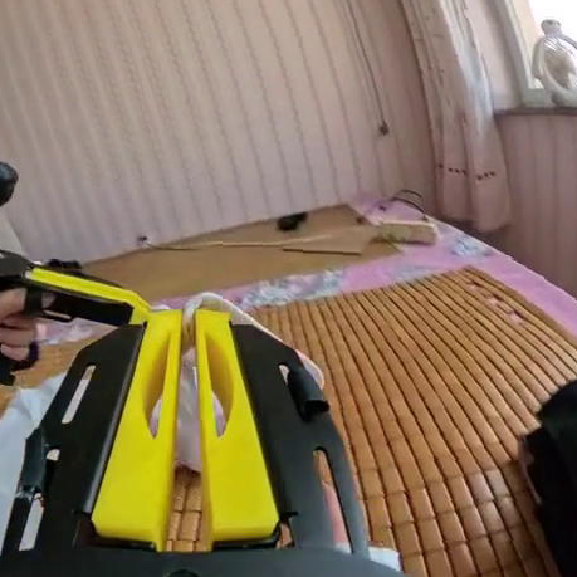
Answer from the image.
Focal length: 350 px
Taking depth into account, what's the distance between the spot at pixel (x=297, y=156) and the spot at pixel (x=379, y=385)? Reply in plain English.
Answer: Straight-line distance, the spot at pixel (x=297, y=156) to the spot at pixel (x=379, y=385): 1.50 metres.
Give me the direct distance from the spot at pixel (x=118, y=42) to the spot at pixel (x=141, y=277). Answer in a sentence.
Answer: The 3D distance between the spot at pixel (x=118, y=42) and the spot at pixel (x=141, y=277) comes to 1.25 metres.
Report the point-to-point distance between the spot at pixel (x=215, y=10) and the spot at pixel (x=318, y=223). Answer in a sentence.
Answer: The spot at pixel (x=215, y=10) and the spot at pixel (x=318, y=223) are 1.20 metres apart.
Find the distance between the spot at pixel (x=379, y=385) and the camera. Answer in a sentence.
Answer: The spot at pixel (x=379, y=385) is at a depth of 0.56 metres.
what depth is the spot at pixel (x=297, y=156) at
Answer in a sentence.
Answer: Seen from the camera, the spot at pixel (x=297, y=156) lies at a depth of 1.80 metres.
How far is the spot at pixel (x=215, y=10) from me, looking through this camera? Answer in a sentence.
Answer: The z-distance from the camera to the spot at pixel (x=215, y=10) is 1.45 metres.
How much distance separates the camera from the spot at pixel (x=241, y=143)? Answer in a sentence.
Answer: The camera sees the spot at pixel (x=241, y=143) at a depth of 1.74 metres.
